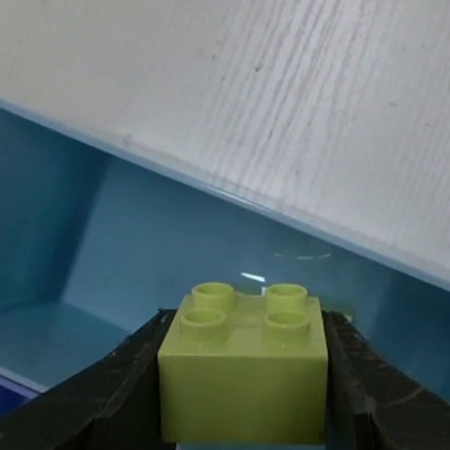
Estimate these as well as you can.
Input: Is the light blue bin at pixel <76, 235> closer to the right or left edge of the photo?
Output: left
Input: To centre the light blue bin at pixel <76, 235> in the photo, should the light blue bin at pixel <76, 235> be slid right or left, as seen from the camera?
Output: right
